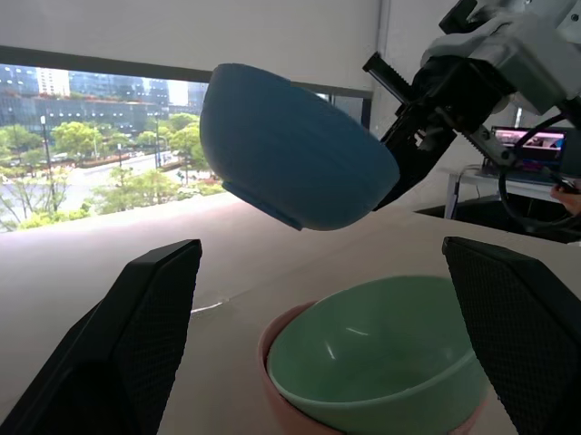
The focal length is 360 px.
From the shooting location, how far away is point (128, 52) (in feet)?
2.293

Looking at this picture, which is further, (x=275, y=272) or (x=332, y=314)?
(x=275, y=272)

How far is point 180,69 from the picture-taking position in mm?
770

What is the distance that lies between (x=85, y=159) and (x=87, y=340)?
0.767 m

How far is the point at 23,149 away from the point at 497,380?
0.778m

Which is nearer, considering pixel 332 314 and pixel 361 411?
pixel 361 411

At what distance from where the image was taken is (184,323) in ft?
0.280

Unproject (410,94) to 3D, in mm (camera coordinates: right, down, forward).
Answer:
(80, -83, 237)

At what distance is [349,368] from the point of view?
250 mm

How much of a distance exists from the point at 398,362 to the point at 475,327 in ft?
0.605

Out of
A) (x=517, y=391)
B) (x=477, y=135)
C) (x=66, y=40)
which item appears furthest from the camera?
(x=66, y=40)

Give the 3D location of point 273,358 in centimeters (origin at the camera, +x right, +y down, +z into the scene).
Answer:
(-1.1, 8.8, 22.4)

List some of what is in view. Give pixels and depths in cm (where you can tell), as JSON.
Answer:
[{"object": "green bowl", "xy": [382, 362], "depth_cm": 25.3}, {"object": "blue bowl", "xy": [290, 164]}]

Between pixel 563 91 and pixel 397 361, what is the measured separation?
7.82 inches

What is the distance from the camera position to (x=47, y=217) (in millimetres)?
688

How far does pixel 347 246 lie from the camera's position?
0.533m

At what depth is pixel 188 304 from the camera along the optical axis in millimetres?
89

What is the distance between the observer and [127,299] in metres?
0.066
